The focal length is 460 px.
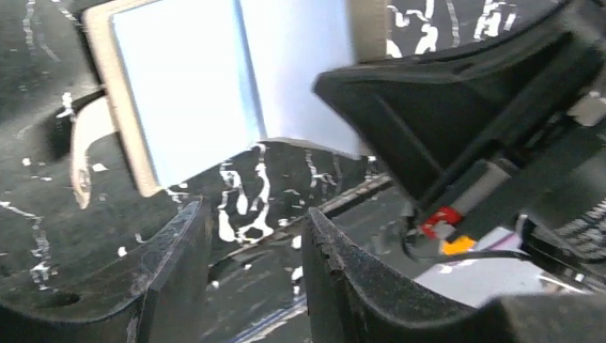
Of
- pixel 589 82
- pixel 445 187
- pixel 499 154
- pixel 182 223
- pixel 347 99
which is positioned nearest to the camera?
pixel 182 223

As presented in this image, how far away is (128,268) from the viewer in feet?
0.288

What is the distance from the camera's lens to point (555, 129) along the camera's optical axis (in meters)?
0.168

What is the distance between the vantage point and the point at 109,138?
22.6cm

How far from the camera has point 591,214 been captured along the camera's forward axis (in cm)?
16.8

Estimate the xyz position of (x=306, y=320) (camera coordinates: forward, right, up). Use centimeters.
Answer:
(39.6, 0.2, -12.5)

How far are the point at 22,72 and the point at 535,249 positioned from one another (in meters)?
0.419

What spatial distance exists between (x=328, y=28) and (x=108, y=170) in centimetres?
13.3

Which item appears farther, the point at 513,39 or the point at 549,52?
the point at 513,39

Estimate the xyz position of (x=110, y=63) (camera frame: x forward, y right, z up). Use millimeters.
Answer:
(210, -91, 51)

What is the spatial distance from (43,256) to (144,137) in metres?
0.081

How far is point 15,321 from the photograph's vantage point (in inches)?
1.47

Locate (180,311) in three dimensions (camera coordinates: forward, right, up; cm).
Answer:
(9.6, -2.6, -2.9)

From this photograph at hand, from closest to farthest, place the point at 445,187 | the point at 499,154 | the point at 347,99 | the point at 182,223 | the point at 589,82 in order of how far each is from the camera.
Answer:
the point at 182,223 < the point at 589,82 < the point at 499,154 < the point at 445,187 < the point at 347,99

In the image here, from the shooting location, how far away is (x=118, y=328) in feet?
0.178

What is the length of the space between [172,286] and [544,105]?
13.6cm

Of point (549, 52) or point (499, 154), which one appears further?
point (499, 154)

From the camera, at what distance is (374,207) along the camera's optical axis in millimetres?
401

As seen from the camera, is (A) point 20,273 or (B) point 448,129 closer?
(B) point 448,129

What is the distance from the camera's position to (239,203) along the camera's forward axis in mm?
301

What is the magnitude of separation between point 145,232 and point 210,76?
98mm

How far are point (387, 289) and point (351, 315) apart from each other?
12 mm

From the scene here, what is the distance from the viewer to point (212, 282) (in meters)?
0.316
